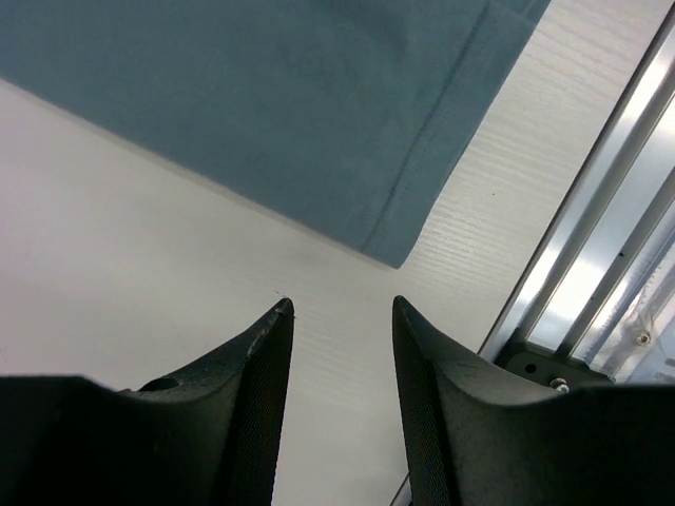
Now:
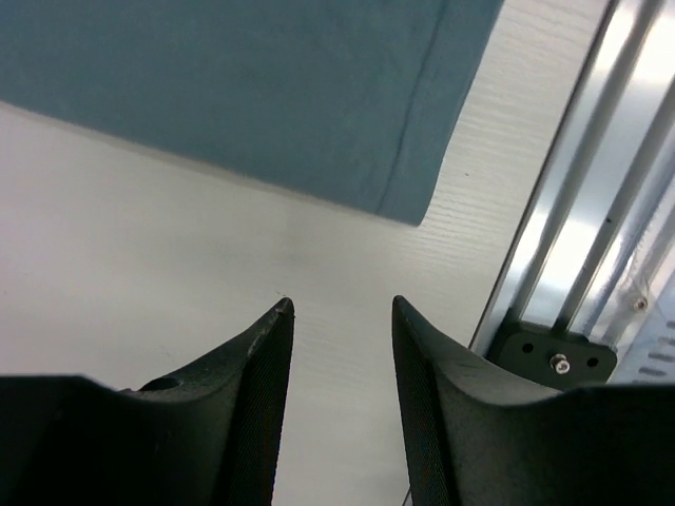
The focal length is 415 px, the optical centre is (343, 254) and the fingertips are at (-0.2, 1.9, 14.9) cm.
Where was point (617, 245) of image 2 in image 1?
[628, 278]
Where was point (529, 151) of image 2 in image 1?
[556, 178]
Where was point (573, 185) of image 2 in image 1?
[592, 216]
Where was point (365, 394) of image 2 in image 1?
[365, 395]
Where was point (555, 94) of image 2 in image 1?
[587, 126]
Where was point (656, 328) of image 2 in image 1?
[655, 363]
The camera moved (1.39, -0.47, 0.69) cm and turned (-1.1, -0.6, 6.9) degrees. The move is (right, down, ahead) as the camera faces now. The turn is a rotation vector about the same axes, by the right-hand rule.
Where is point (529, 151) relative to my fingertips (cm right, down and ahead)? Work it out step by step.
Same point in image 1: (556, 178)
Lens distortion: small
Without the rotation = (556, 178) rotated by (1.1, 0.6, -6.9) degrees = (551, 144)
Disparity in x = 551 - 529 = 22 px
Pixels from centre = 551 - 343 = 208 px
Depth = (focal length * move right - pixels from centre * move ahead) / disparity = (415 * 1.39 - 208 * 0.69) / 22 = (576.85 - 143.52) / 22 = 433.33 / 22 = 19.7 cm
Right of the camera = (x - centre x) * depth / focal length = (529 - 343) * 19.7 / 415 = 8.8 cm
Down from the camera = (y - centre y) * depth / focal length = (151 - 254) * 19.7 / 415 = -4.9 cm
Offset = (right, down, depth) - fingertips = (8.8, -4.9, 19.7) - (-0.2, 1.9, 14.9) = (9.0, -6.8, 4.8) cm
Would closing now pinch that exact spot? no
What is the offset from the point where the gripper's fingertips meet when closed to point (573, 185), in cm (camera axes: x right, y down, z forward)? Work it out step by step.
Same point in image 1: (592, 216)
Lens distortion: small
Without the rotation = (592, 216) rotated by (1.1, 0.6, -6.9) degrees = (592, 178)
Disparity in x = 592 - 573 = 19 px
Pixels from centre = 592 - 343 = 249 px
Depth = (focal length * move right - pixels from centre * move ahead) / disparity = (415 * 1.39 - 249 * 0.69) / 19 = (576.85 - 171.81) / 19 = 405.04 / 19 = 21.3 cm
Right of the camera = (x - centre x) * depth / focal length = (573 - 343) * 21.3 / 415 = 11.8 cm
Down from the camera = (y - centre y) * depth / focal length = (185 - 254) * 21.3 / 415 = -3.5 cm
Offset = (right, down, depth) - fingertips = (11.8, -3.5, 21.3) - (-0.2, 1.9, 14.9) = (12.0, -5.4, 6.4) cm
Would closing now pinch that exact spot? no
